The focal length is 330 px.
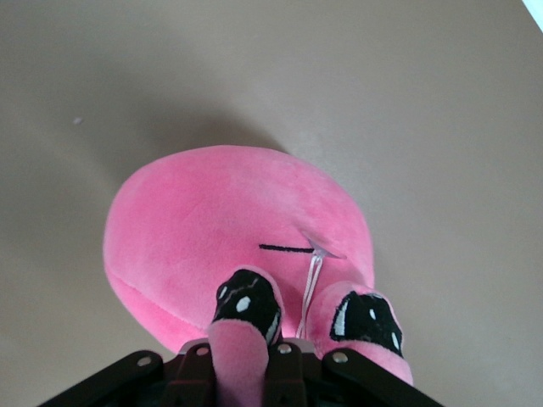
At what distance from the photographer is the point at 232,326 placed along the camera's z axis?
0.120 m

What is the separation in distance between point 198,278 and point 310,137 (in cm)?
23.4

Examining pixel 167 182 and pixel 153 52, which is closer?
pixel 167 182

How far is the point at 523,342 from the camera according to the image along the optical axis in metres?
0.439

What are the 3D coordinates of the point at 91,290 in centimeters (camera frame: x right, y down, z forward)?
(-22.0, 10.4, 39.4)

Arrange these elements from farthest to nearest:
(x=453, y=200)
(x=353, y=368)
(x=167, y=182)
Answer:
1. (x=453, y=200)
2. (x=167, y=182)
3. (x=353, y=368)

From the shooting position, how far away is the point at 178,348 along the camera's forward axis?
178 mm

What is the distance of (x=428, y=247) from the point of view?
40.2 centimetres

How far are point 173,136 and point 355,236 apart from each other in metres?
0.229

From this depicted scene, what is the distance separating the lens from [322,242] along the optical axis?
19.4 centimetres

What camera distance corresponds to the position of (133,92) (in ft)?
1.138

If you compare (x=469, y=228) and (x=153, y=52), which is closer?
(x=153, y=52)

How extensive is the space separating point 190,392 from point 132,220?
16.1 cm

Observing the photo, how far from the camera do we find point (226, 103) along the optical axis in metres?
0.354

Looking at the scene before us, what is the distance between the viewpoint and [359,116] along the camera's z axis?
363 mm

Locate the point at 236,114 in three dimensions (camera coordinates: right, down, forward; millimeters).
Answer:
(-40, -99, 357)

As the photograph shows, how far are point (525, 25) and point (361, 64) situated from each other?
181 millimetres
